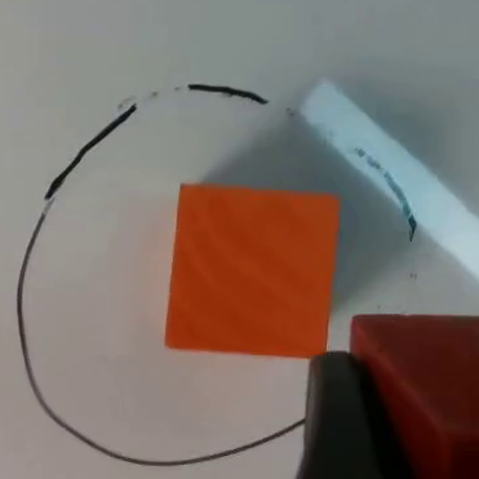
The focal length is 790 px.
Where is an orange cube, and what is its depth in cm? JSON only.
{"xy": [252, 271], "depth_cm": 23.1}
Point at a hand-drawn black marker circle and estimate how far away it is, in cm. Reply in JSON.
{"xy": [224, 91], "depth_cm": 29.0}
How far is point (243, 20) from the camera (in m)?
0.293
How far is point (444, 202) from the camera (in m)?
0.291
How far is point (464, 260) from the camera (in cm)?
29.0
